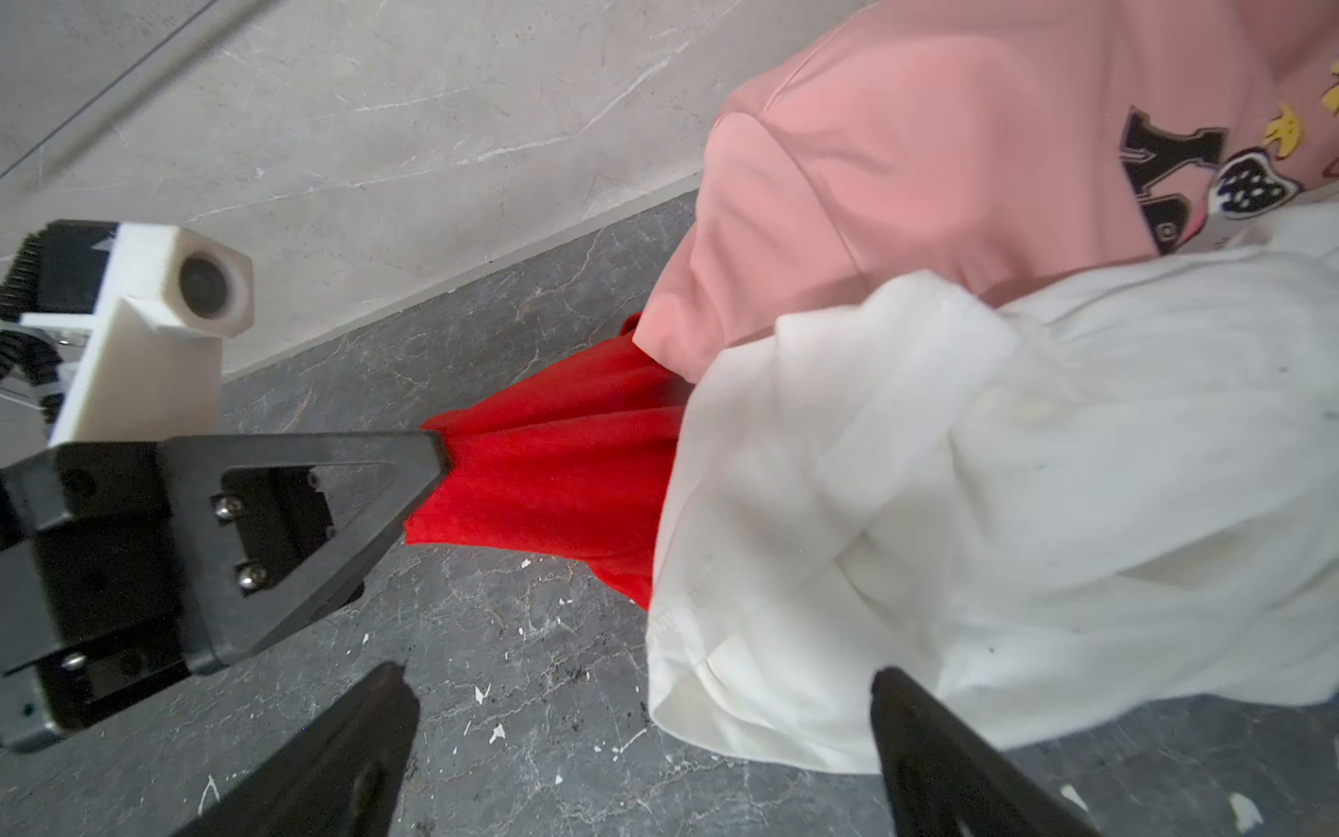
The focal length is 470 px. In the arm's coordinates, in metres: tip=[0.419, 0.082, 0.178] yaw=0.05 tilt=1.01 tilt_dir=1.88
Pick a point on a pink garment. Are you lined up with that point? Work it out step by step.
Pink garment: at (1015, 144)
Going straight down, the gripper lands at: (765, 684)
Error right in the image ≈ 0.130 m
Error up in the image ≈ 0.163 m
Image right, in the arm's axes = (cos(yaw), sin(yaw)) = (cos(0.05), sin(0.05)) = (0.999, 0.050)
Image up, in the arm's axes = (-sin(yaw), cos(yaw)) = (-0.050, 0.999)
Move = error right * image right + error up * image up = 0.130 * (0.999, 0.050) + 0.163 * (-0.050, 0.999) = (0.122, 0.169) m
New position = tip + move = (0.419, 0.082) + (0.122, 0.169) = (0.541, 0.251) m
Distance to move = sqrt(0.122^2 + 0.169^2) = 0.208 m
Lined up (within 0.02 m)? 0.208 >= 0.02, so no
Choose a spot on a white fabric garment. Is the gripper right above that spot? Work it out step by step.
White fabric garment: at (1020, 501)
Going straight down, the gripper lands at: (765, 684)
Error right in the image ≈ 0.095 m
Error up in the image ≈ 0.043 m
Image right, in the arm's axes = (cos(yaw), sin(yaw)) = (cos(0.05), sin(0.05)) = (0.999, 0.050)
Image up, in the arm's axes = (-sin(yaw), cos(yaw)) = (-0.050, 0.999)
Move = error right * image right + error up * image up = 0.095 * (0.999, 0.050) + 0.043 * (-0.050, 0.999) = (0.093, 0.048) m
New position = tip + move = (0.419, 0.082) + (0.093, 0.048) = (0.512, 0.130) m
Distance to move = sqrt(0.093^2 + 0.048^2) = 0.105 m
Lined up (within 0.02 m)? 0.105 >= 0.02, so no
